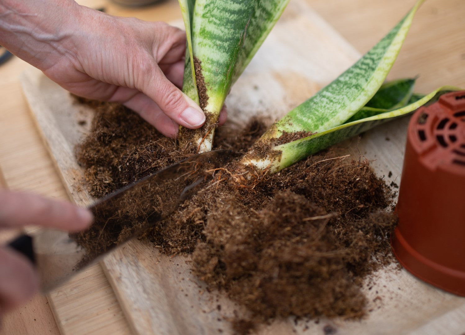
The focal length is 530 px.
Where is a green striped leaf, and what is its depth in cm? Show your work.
Position in the image: (344, 132)
Edge pixels: (266, 163), (459, 87)
Apparent size = √((459 - 266)² + (163 - 87)²) = 207 px
Physical size ≈ 16.9 cm
Distance = focal length · physical size / apparent size = 530 · 16.9 / 207 = 43.3 cm
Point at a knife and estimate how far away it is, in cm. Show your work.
Position in the image: (112, 215)
Edge pixels: (36, 267), (231, 152)
Apparent size = √((231 - 36)² + (267 - 152)²) = 226 px
Physical size ≈ 17.1 cm
Distance = focal length · physical size / apparent size = 530 · 17.1 / 226 = 40.1 cm
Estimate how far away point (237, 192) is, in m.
0.412
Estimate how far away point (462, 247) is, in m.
0.348
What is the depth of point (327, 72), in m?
0.552
